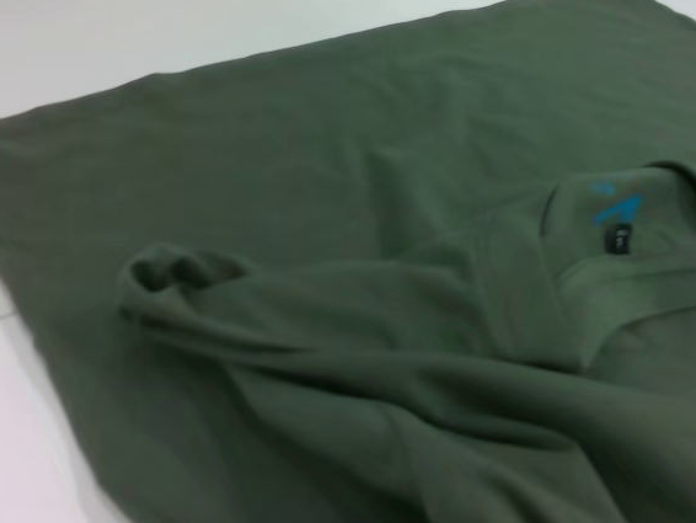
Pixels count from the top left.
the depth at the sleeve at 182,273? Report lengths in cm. approx. 31.1 centimetres
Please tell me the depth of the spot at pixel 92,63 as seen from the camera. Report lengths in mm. approx. 477 millimetres
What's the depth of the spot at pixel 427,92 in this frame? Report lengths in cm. approx. 45.6 centimetres
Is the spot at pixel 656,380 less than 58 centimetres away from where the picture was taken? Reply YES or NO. YES
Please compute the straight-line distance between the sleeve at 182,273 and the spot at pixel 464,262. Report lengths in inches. approx. 4.7 inches
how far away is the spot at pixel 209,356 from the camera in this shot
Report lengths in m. approx. 0.283 metres
